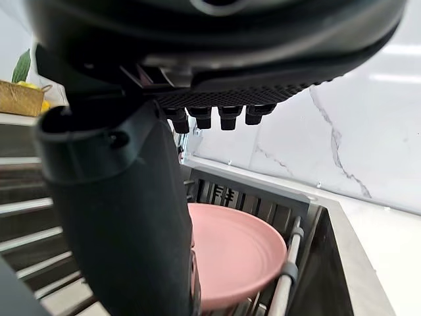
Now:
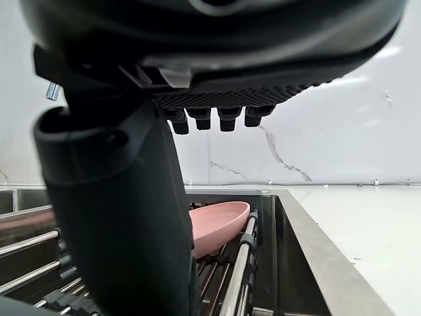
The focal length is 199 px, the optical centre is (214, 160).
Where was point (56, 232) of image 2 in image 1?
hidden
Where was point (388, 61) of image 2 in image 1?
out of view
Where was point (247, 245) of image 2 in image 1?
[288, 279]
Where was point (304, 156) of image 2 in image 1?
[371, 167]
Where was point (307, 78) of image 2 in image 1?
on the gripper
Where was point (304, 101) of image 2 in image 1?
[394, 101]
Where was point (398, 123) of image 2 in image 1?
out of view
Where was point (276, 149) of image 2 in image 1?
[338, 151]
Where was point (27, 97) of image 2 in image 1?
hidden
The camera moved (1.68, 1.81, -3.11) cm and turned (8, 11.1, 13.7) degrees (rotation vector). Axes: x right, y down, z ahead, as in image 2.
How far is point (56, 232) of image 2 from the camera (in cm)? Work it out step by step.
In image 1: hidden, so can't triangulate
Depth by eye ≈ 21.0 cm
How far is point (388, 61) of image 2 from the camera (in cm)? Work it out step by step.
In image 1: out of view, so can't triangulate
Depth by eye ≈ 44.1 cm
